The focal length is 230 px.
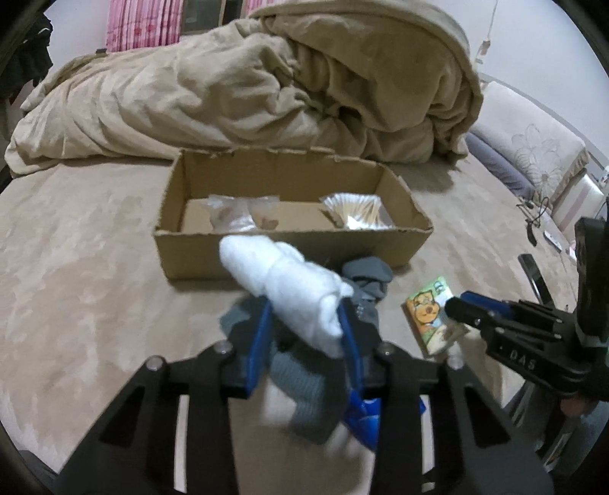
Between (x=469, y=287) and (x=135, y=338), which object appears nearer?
(x=135, y=338)

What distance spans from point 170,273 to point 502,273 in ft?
1.551

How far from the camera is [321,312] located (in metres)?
0.108

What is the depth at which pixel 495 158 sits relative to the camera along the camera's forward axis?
0.759 m

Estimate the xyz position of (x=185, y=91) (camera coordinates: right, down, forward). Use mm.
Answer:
(-176, -232, 262)

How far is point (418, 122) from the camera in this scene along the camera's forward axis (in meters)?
0.358

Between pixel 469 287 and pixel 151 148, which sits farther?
pixel 151 148

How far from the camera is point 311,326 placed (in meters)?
0.112

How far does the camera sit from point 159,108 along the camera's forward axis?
0.258 m

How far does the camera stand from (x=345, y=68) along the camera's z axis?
0.942 feet

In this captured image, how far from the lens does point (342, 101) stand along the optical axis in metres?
0.329

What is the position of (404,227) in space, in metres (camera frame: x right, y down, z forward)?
(0.118, -0.023, 0.254)

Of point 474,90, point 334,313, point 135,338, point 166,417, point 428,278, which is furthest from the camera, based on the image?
point 474,90

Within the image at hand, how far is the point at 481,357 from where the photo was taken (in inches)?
7.32

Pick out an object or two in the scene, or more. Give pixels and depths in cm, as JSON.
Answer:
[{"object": "open cardboard box", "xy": [323, 244], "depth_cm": 18.1}, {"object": "rolled white sock", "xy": [293, 284], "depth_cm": 11.7}, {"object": "crumpled beige duvet", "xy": [267, 95], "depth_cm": 28.6}]

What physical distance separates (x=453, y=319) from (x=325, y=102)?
15.09 inches

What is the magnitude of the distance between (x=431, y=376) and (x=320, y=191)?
0.830 feet

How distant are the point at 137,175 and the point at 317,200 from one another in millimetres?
276
